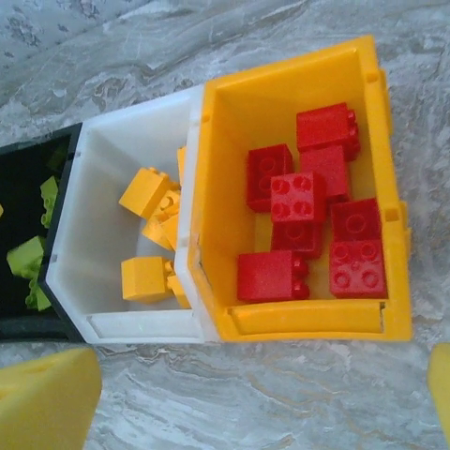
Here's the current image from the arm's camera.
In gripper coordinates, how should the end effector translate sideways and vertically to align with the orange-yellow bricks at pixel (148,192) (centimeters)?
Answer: left by 9.6 centimeters, then down by 3.6 centimeters
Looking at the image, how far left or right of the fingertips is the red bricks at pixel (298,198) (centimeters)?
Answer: right by 2.4 centimeters
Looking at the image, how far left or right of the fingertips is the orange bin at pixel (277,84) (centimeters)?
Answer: right by 1.2 centimeters
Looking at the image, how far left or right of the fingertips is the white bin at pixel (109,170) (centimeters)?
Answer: left by 13.2 centimeters
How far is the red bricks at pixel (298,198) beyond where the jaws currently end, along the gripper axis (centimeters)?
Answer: about 15.3 centimeters
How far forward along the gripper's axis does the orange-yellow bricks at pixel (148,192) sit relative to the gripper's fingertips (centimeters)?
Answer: about 22.7 centimeters
